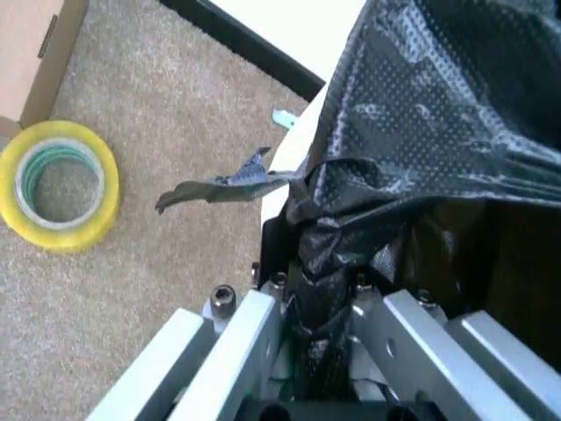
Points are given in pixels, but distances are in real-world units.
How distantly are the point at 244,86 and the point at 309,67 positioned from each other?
12.4 cm

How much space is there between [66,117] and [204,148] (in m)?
0.194

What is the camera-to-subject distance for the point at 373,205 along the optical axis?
0.090m

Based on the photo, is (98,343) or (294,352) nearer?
(294,352)

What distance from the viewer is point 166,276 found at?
0.418m

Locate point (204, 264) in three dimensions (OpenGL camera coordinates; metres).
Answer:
(-0.114, -0.062, -0.442)

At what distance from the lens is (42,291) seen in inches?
13.96

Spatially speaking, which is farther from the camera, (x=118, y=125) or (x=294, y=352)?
(x=118, y=125)

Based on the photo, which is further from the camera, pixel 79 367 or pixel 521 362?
pixel 79 367

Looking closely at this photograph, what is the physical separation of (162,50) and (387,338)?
0.505 meters

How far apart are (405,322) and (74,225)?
394 millimetres

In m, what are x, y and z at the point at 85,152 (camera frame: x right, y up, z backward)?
(-0.252, 0.058, -0.368)

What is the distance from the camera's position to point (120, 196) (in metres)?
0.409

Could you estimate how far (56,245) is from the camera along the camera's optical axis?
0.339m

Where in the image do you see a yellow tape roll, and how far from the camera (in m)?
[58, 183], 0.379 m

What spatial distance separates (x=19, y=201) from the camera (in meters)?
0.328

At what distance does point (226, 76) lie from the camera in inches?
20.24

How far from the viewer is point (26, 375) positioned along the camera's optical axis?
33.5cm
